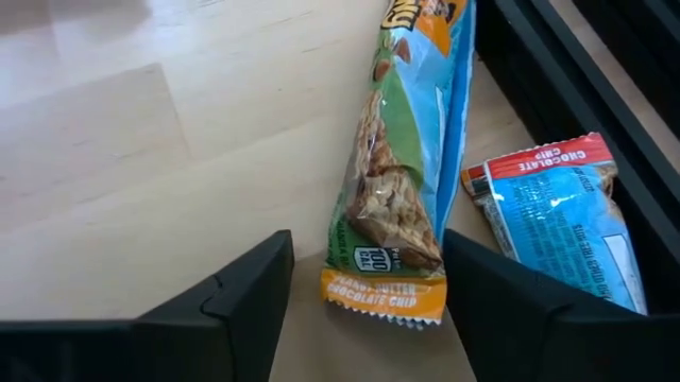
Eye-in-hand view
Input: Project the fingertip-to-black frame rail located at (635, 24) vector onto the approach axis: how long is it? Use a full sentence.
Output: Along the tool axis, the black frame rail located at (635, 24) sits beyond the tool tip by 1.9 inches.
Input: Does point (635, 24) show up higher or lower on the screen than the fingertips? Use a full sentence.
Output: Point (635, 24) is higher in the image.
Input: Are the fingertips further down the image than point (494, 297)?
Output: No.
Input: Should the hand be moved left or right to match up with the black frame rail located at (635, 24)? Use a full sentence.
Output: Relative to the end effector, the black frame rail located at (635, 24) falls on the right.
